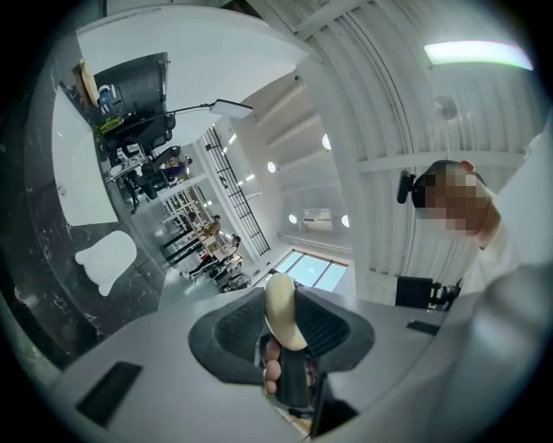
Question: Give the depth of point (x=248, y=181) relative to the camera. In m, please. Round it.
Answer: It's about 6.1 meters away.

Question: I need the actual distance from point (x=309, y=147) to point (x=248, y=181), not the on-screen one. In m, please. Round it.
Answer: 3.2 meters or so.

Question: distance from point (x=278, y=163) to point (x=219, y=149)? In m, please. Round it.
Answer: Around 3.0 meters, point to point.

Question: Which object lies further away from the lens, point (x=282, y=154) or point (x=309, y=147)?
Answer: Point (x=282, y=154) sits farther back.

